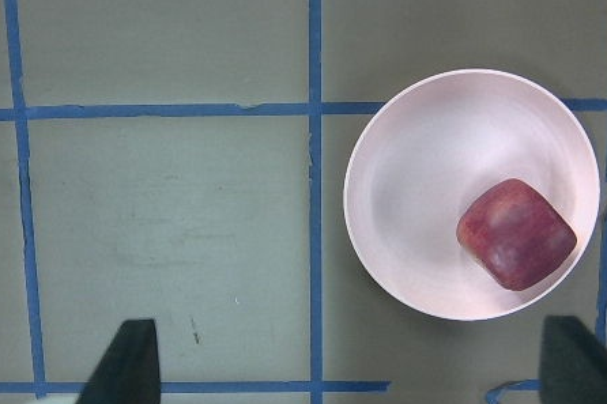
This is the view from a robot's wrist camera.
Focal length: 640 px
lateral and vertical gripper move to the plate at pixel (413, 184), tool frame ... Right: 2.7in, down: 1.5in.
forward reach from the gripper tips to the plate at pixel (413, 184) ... 14.0in.
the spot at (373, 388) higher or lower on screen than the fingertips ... Lower.
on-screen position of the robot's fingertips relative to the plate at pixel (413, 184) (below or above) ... Below.
